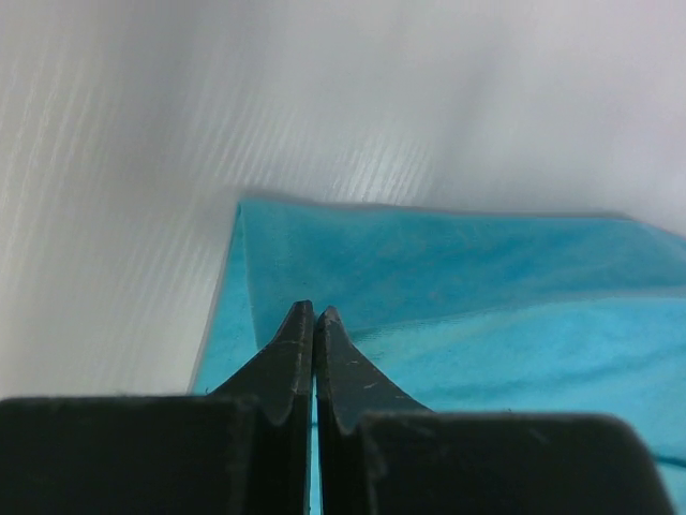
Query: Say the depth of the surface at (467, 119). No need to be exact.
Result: 8in
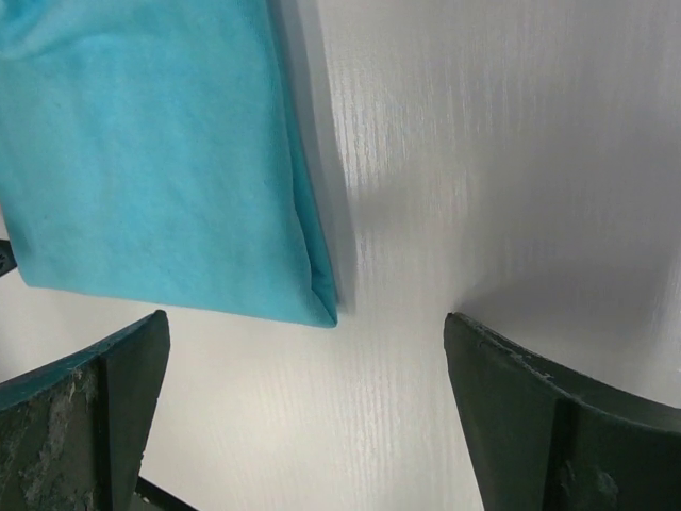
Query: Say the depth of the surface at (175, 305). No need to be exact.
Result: 9in
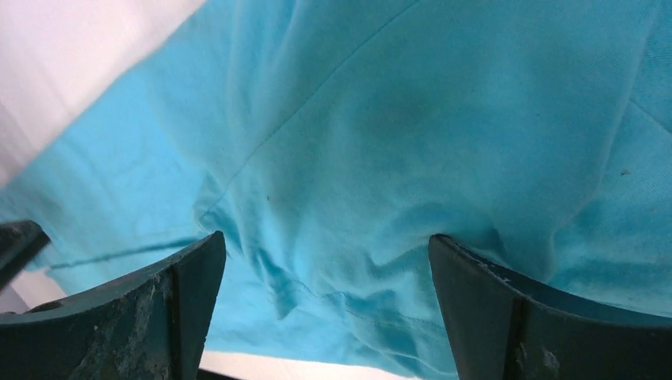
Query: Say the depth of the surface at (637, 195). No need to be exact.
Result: 4in
